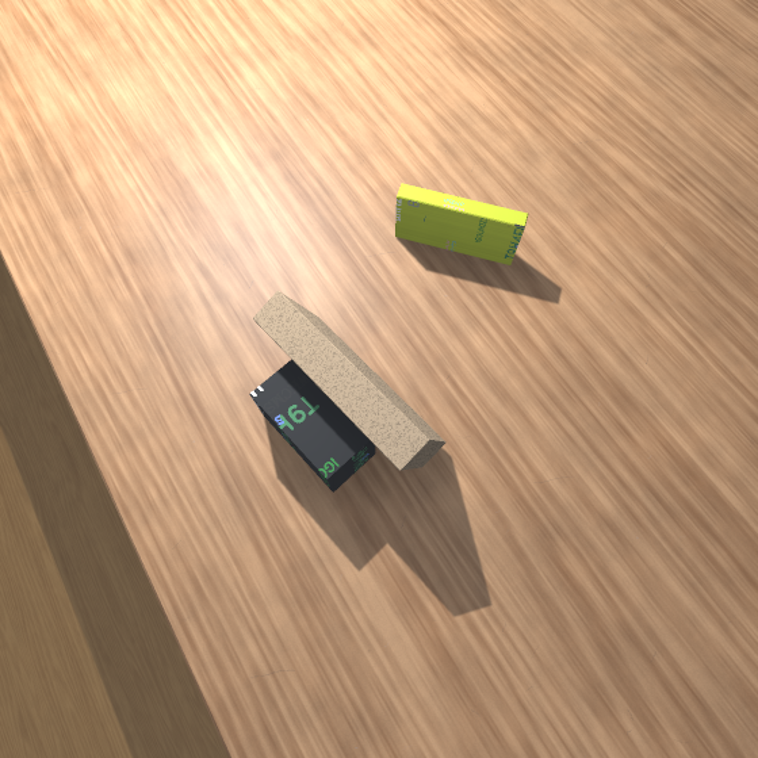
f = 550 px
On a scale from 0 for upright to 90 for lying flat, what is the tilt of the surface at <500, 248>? approximately 0°
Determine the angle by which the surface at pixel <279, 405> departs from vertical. approximately 90°
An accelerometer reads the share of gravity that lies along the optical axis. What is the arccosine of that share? approximately 22°
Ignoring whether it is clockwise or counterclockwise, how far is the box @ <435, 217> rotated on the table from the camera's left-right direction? approximately 17°
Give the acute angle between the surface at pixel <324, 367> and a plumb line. approximately 70°
